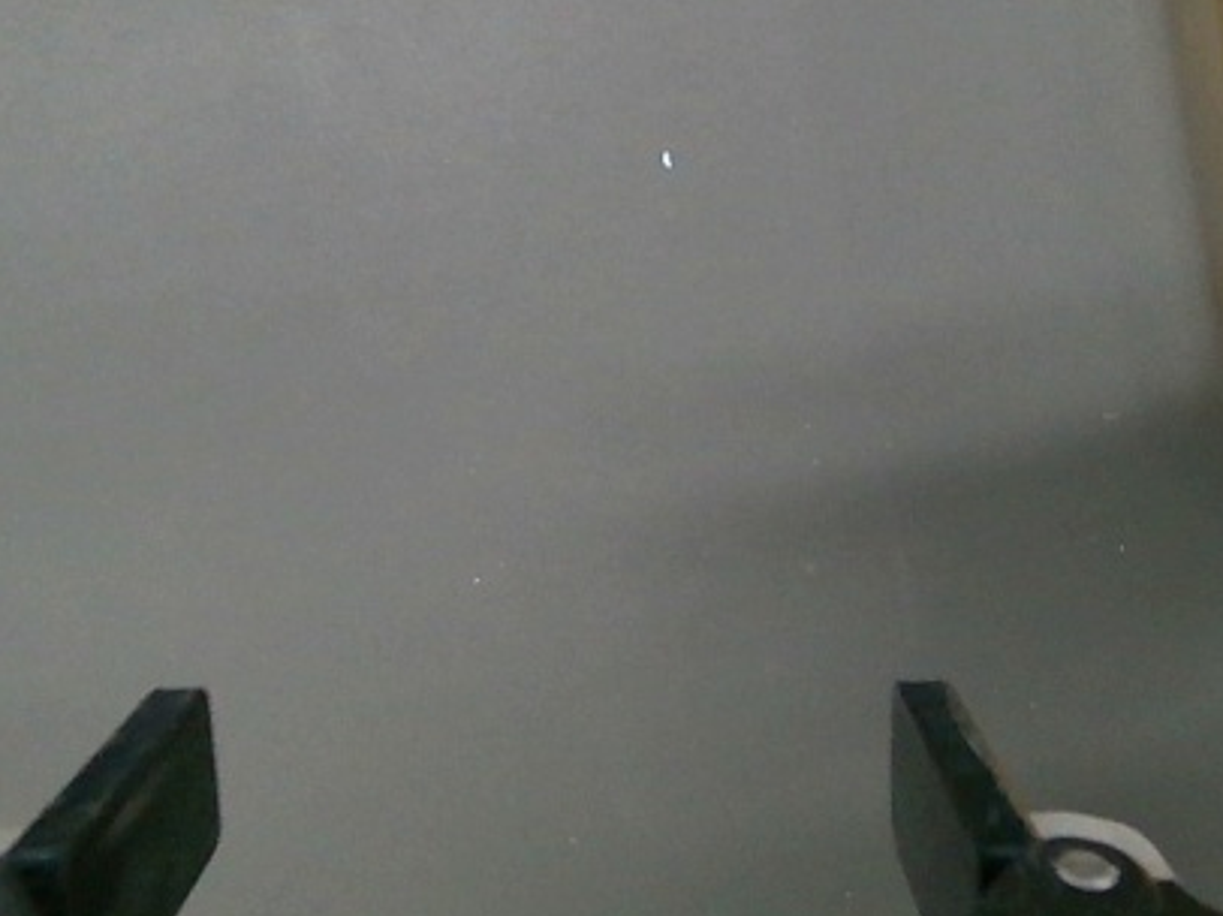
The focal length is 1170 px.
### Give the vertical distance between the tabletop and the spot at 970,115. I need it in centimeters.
0.0 cm.

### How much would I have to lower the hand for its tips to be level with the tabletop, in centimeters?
37.7 cm.

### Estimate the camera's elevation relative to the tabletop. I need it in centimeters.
52.9 cm.

